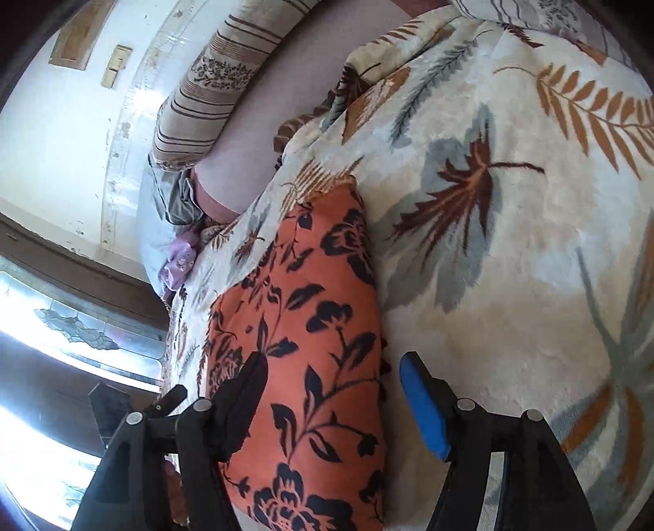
[INFO] Euclidean the spot at (386, 105)–the grey pillow at pixel (164, 204): 699 mm.
[INFO] the spot at (456, 270) vs the purple garment at pixel (180, 262) farther: The purple garment at pixel (180, 262).
[INFO] depth at the grey pillow at pixel (164, 204): 628 mm.
[INFO] estimated depth of the spot at (476, 100): 144 mm.
[INFO] measured depth of the spot at (122, 270): 1052 mm.
